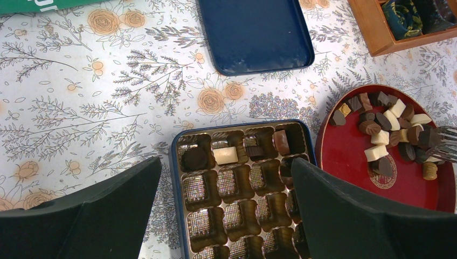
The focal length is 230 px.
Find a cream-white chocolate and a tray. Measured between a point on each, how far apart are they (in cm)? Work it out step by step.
Cream-white chocolate: at (387, 113), depth ≈ 42.1 cm
Tray: at (257, 34), depth ≈ 38.7 cm
Offset across the image ≈ 27.5 cm
Depth offset = 42.1 - 38.7 = 3.4 cm
Total distance = sqrt(offset across the image^2 + depth offset^2) = sqrt(27.5^2 + 3.4^2) = 27.7 cm
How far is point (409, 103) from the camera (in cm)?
44.0
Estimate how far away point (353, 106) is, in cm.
39.9
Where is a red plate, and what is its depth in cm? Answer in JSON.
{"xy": [343, 143], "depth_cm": 39.4}
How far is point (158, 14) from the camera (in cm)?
34.1
